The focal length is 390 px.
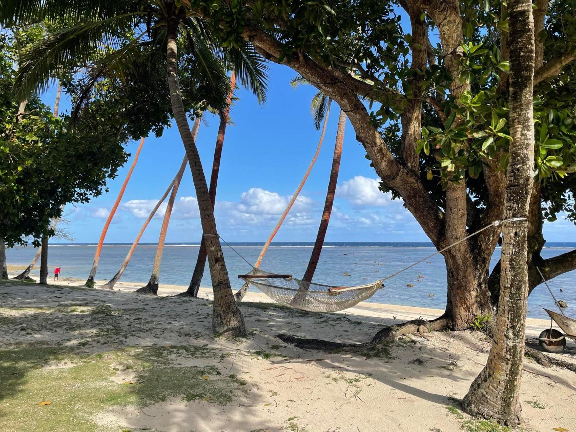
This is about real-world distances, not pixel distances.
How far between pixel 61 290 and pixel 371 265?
2991 cm

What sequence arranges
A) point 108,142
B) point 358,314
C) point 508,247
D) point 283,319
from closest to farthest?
point 508,247 < point 283,319 < point 108,142 < point 358,314

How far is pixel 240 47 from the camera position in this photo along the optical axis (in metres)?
6.02

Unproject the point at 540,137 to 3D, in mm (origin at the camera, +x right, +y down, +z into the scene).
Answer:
(1615, -500, 2486)

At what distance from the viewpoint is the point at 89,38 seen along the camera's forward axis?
557 cm

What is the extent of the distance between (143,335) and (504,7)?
194 inches

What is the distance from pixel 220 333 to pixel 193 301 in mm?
2174

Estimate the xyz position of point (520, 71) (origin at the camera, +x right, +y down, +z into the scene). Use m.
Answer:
(1.51, -0.94, 2.53)

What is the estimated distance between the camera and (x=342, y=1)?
169 inches

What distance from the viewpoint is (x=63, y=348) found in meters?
3.99

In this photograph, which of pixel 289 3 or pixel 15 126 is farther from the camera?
pixel 15 126

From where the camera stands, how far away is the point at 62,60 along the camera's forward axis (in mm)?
5586

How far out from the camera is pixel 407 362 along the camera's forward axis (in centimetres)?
380

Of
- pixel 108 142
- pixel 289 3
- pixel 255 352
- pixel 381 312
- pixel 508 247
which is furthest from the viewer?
pixel 381 312

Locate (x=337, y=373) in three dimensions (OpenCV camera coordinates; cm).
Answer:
(46, 143, 354)

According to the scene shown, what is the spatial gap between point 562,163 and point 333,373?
96.8 inches

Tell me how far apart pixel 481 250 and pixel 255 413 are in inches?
118

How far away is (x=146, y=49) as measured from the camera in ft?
21.5

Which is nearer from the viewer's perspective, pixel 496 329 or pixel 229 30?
pixel 496 329

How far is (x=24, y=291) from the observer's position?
6344mm

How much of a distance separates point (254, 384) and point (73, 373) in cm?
158

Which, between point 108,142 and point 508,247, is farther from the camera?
point 108,142

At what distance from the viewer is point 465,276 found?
427 cm
